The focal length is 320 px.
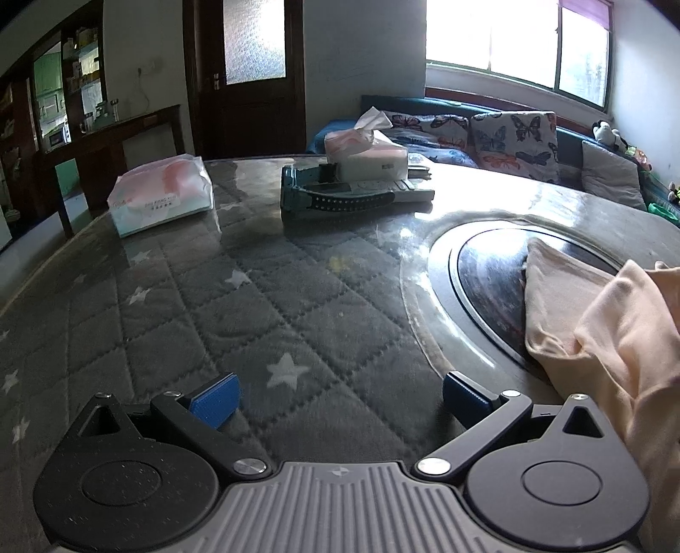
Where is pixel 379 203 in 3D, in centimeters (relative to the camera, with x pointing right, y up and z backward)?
(4.1, 10.4, -33.0)

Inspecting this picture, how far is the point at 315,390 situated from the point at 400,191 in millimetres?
257

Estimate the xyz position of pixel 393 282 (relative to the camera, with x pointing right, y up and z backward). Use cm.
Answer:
(3.9, 1.2, -23.2)

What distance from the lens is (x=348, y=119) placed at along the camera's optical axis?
5.905 feet

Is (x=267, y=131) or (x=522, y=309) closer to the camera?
(x=522, y=309)

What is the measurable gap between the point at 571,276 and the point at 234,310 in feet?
0.972

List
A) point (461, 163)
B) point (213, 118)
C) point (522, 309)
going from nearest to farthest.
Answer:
point (522, 309) < point (461, 163) < point (213, 118)

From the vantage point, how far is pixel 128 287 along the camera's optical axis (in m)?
0.230

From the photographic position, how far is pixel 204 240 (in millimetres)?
287

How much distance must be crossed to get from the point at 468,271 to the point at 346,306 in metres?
0.110

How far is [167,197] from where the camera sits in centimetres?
30.3

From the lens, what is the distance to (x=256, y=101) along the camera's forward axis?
1.943 m

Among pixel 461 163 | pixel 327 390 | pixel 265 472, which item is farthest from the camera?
pixel 461 163

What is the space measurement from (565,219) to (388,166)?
0.263m

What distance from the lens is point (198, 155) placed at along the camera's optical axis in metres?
2.079

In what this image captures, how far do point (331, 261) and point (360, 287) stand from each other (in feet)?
0.135

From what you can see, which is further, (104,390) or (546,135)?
(546,135)

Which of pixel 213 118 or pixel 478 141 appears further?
pixel 213 118

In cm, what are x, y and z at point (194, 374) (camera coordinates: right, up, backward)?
(-8.5, -4.4, -16.4)

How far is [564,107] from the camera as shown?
1.949 m

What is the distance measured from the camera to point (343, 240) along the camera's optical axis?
280mm

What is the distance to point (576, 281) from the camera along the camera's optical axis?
0.237m

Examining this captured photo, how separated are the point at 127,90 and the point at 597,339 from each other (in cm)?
289.3
